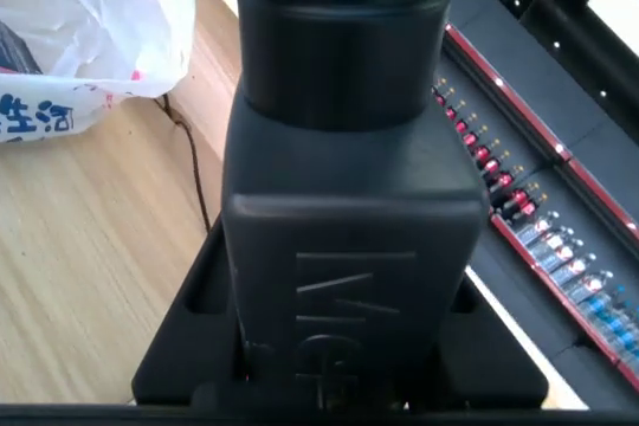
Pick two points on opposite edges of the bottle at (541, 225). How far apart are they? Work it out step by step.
Actual size ≈ 19.8 cm
Endpoints: (520, 239), (558, 214)
Size in the image = √((558 − 520)² + (239 − 214)²) = 45 px
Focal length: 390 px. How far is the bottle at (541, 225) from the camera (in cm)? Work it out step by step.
Distance = focal length × actual size / size in the image = 390 × 19.8 / 45 = 171.6 cm
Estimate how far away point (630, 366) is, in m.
1.571
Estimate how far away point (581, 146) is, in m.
1.692
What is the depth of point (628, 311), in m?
1.593
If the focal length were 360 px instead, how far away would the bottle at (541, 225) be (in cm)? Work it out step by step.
Distance = focal length × actual size / size in the image = 360 × 19.8 / 45 = 158.4 cm
